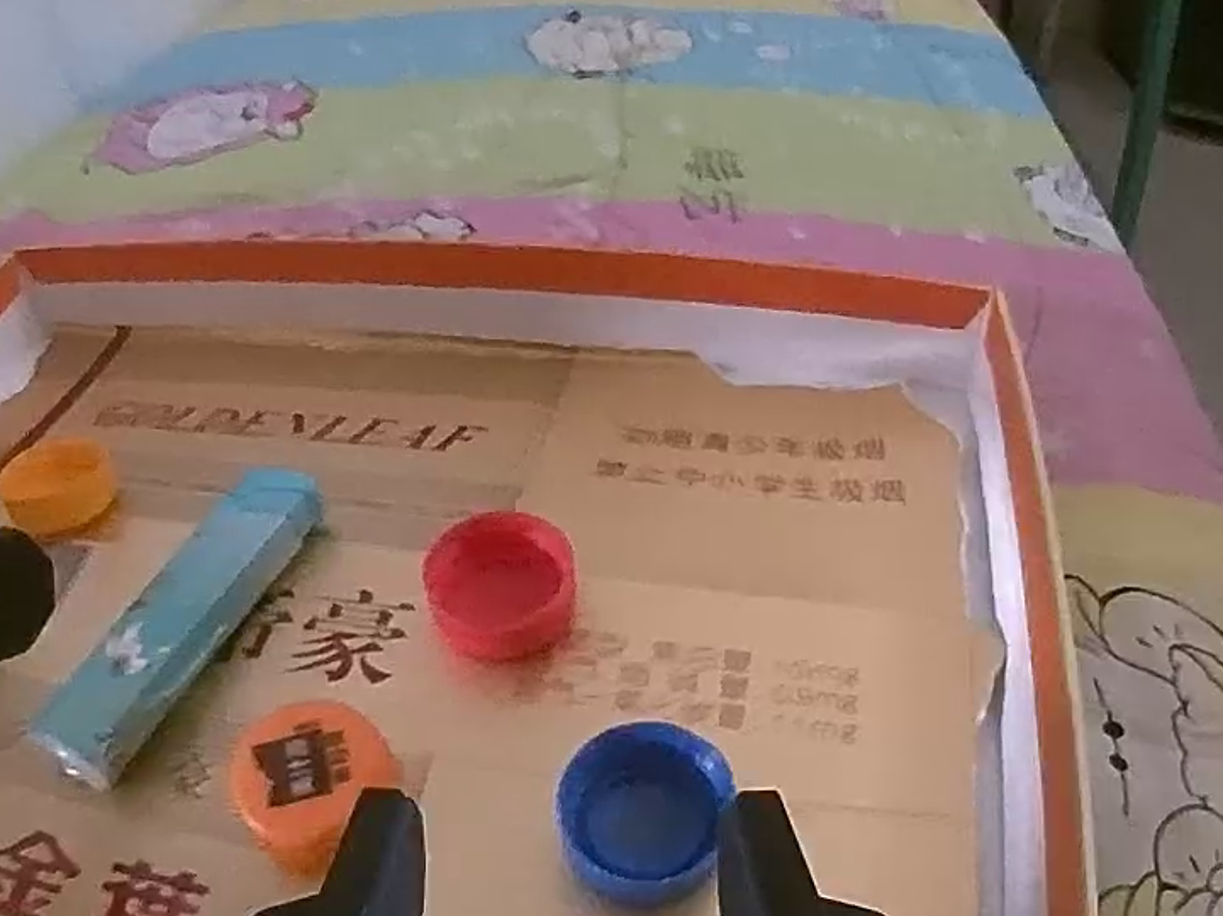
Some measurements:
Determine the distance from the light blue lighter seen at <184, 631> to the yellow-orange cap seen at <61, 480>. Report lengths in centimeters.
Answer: In the real scene, the light blue lighter seen at <184, 631> and the yellow-orange cap seen at <61, 480> are separated by 6.7 centimeters, point to point.
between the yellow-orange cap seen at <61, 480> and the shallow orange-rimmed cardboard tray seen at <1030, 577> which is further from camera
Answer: Of the yellow-orange cap seen at <61, 480> and the shallow orange-rimmed cardboard tray seen at <1030, 577>, the one farther from the camera is the yellow-orange cap.
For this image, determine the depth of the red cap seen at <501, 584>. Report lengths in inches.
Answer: The depth of the red cap seen at <501, 584> is 8.3 inches.
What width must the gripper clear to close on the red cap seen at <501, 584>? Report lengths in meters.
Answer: The width of the red cap seen at <501, 584> is 0.031 meters.
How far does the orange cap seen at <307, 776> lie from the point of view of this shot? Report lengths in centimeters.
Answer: In this image, the depth of the orange cap seen at <307, 776> is roughly 17.7 centimeters.
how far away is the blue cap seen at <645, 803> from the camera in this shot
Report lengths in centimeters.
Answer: The blue cap seen at <645, 803> has a depth from the camera of 17.7 centimeters.
